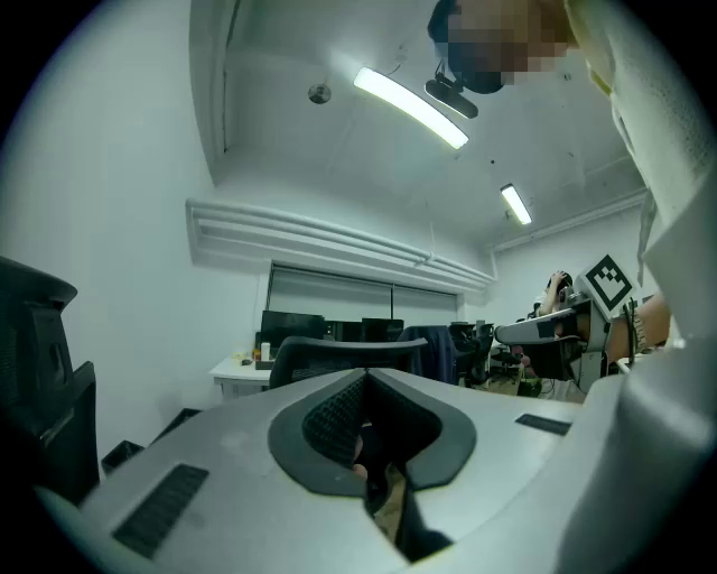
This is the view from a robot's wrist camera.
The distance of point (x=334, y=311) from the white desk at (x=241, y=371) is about 4 feet.
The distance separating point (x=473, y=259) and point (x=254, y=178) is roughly 14 feet.
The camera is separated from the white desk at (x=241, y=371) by 3 feet.
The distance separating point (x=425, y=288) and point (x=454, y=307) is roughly 3 feet.
